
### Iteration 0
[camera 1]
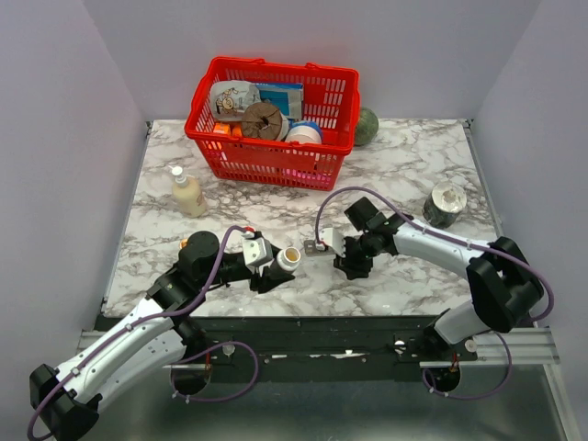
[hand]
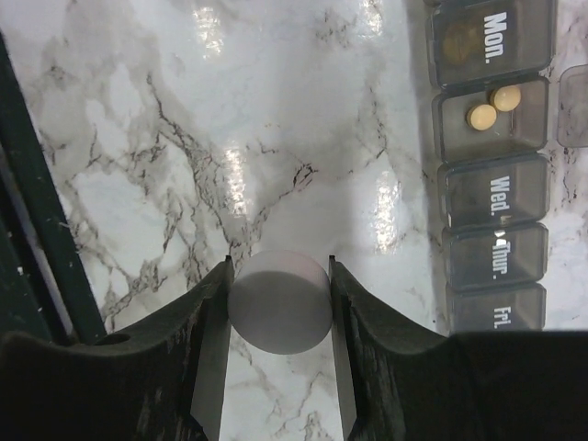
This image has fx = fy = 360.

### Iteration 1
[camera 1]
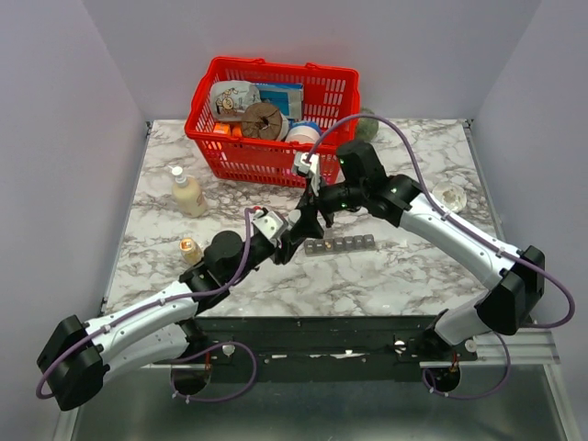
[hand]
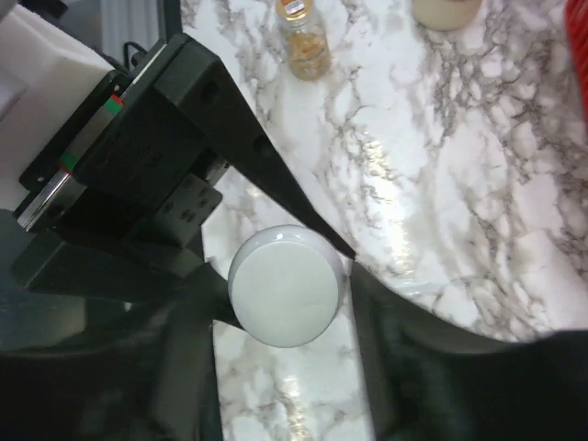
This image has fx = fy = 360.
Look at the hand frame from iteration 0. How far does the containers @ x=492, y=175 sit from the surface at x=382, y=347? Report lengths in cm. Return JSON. {"estimate_cm": 10.3}
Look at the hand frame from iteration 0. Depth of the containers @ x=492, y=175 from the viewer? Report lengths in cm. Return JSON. {"estimate_cm": 13.8}
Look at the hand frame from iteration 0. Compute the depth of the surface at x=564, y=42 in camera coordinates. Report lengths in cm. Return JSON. {"estimate_cm": 13.9}
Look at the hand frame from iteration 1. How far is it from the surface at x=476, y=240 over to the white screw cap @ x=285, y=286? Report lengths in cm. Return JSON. {"estimate_cm": 29.7}
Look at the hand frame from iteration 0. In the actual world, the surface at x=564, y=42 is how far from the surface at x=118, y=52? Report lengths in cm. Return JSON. {"estimate_cm": 18.1}
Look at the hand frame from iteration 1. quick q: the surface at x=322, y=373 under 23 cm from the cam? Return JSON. {"estimate": false}
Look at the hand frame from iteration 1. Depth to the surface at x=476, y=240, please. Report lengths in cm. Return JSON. {"estimate_cm": 36.1}
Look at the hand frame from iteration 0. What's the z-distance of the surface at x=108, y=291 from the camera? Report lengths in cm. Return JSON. {"estimate_cm": 19.7}
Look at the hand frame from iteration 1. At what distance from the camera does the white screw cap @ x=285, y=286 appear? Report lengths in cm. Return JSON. {"estimate_cm": 12.9}
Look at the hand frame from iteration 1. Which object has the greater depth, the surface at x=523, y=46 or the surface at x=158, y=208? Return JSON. {"estimate": "surface at x=523, y=46"}
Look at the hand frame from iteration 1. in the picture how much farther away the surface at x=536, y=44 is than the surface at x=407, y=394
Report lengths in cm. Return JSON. {"estimate_cm": 32.2}
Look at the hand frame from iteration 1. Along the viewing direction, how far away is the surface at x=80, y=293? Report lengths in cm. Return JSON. {"estimate_cm": 12.7}
